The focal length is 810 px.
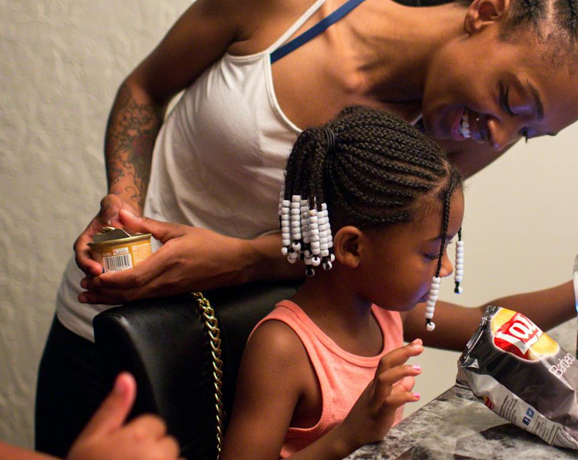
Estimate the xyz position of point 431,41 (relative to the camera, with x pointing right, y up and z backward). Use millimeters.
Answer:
(213, 281, -1216)

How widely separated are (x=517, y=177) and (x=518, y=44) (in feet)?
4.19

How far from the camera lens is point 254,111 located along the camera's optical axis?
48.1 inches

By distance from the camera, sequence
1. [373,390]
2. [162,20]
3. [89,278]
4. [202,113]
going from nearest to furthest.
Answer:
[373,390]
[89,278]
[202,113]
[162,20]

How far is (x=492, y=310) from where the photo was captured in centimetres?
102

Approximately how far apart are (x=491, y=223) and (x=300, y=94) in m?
1.32

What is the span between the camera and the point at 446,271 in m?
1.12

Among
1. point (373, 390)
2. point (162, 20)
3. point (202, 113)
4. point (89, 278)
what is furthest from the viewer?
point (162, 20)

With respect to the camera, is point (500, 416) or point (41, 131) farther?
point (41, 131)

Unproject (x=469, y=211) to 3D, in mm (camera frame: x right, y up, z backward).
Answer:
(533, 56, -2428)

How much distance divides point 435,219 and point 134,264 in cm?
40

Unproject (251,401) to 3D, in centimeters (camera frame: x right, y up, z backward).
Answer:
(-5, -21, -101)

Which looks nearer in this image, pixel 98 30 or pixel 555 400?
pixel 555 400

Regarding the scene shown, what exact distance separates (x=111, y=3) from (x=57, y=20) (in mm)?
186

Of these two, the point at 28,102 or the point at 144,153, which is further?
the point at 28,102

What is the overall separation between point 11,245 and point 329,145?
1554 mm

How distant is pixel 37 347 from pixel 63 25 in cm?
94

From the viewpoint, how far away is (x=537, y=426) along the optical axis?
97 cm

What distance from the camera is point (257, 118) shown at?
122cm

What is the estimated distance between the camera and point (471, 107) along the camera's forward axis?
115 cm

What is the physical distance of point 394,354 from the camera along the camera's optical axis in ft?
2.93

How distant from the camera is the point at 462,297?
254cm

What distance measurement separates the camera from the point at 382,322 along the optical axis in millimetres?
1244
